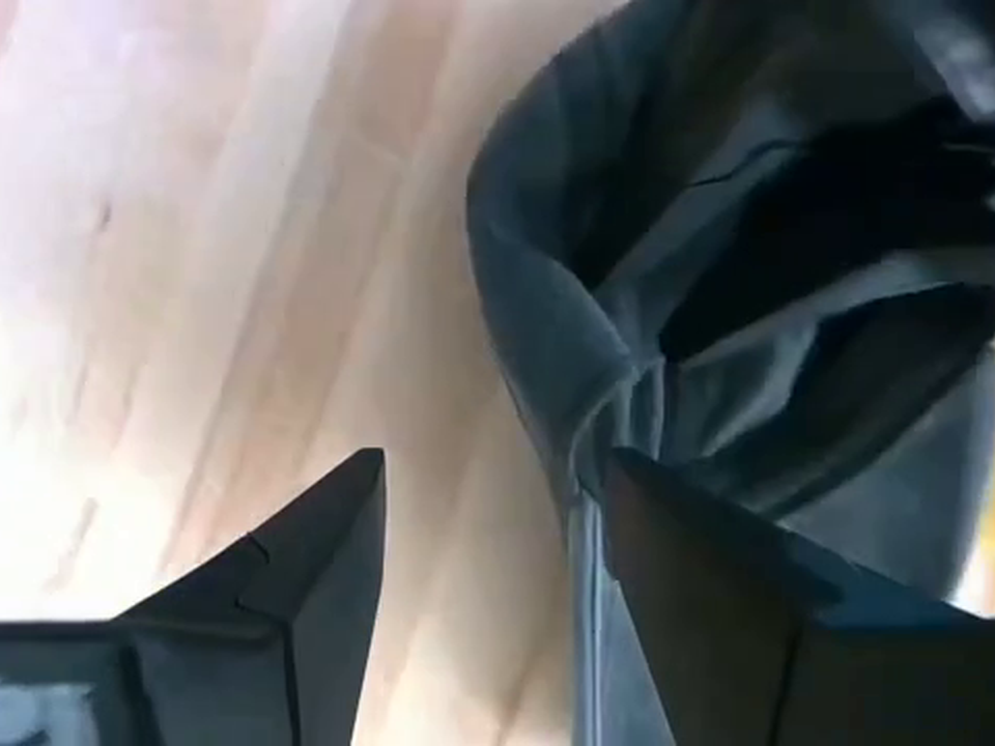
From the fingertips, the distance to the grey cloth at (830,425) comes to 4.8 inches.
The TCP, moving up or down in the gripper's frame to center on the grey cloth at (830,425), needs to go 0.9 inches down.
